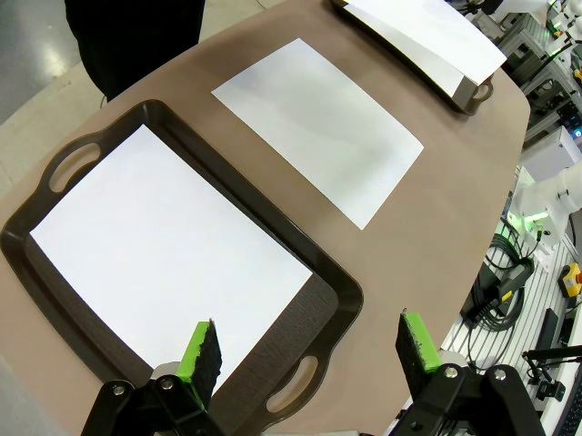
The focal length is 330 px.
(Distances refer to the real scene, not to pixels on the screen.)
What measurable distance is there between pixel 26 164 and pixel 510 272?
1847mm

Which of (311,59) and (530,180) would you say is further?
(530,180)

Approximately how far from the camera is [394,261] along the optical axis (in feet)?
1.494

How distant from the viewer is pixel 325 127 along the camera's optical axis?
1.590 ft

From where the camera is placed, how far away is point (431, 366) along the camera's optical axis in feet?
0.311

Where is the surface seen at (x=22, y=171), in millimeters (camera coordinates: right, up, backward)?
(-1219, 234, -1126)

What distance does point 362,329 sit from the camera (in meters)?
0.410

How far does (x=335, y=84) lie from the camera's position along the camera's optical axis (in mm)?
519

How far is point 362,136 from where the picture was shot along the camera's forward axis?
50.2 cm

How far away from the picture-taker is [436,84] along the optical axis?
577 mm

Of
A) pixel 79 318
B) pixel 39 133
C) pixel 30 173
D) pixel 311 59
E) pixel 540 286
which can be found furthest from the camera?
pixel 39 133

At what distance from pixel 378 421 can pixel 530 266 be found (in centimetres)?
60.3

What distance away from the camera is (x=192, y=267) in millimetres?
360

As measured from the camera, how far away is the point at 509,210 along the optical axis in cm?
77.0

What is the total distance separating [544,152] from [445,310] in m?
1.930

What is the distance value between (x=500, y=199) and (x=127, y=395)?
2.314 ft

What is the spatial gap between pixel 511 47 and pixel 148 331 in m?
2.489

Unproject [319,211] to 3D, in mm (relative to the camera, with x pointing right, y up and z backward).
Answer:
(38, 15, -440)

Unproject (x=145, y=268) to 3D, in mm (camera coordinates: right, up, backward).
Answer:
(-163, -51, -341)

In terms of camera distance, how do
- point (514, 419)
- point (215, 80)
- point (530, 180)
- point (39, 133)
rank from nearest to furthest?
point (514, 419) → point (215, 80) → point (530, 180) → point (39, 133)

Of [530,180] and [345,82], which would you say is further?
[530,180]

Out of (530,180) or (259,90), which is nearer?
(259,90)

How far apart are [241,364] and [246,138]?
0.290m
